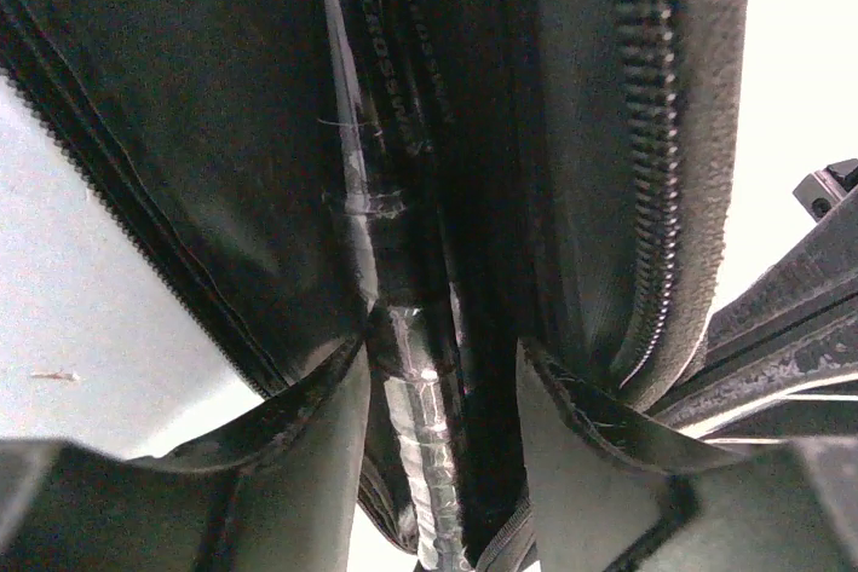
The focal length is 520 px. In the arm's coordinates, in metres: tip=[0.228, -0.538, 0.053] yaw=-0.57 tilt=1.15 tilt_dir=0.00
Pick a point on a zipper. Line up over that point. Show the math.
Zipper: at (6, 36)
Where the gripper would land: (443, 345)
Error right in the picture ≈ -0.073 m
Error up in the picture ≈ 0.077 m
Picture right, in the arm's axes = (cos(yaw), sin(yaw)) = (cos(-0.57), sin(-0.57)) = (0.842, -0.540)
Picture up, in the arm's axes = (-sin(yaw), cos(yaw)) = (0.540, 0.842)
Move = error right · picture right + error up · picture up = -0.073 · (0.842, -0.540) + 0.077 · (0.540, 0.842) = (-0.020, 0.104) m
Goal = tip + move = (0.228, -0.538) + (-0.020, 0.104) = (0.208, -0.434) m
Length of the move = √((-0.020)² + 0.104²) = 0.106 m
Lined up already (within 0.02 m)? 0.106 ≥ 0.02, so no
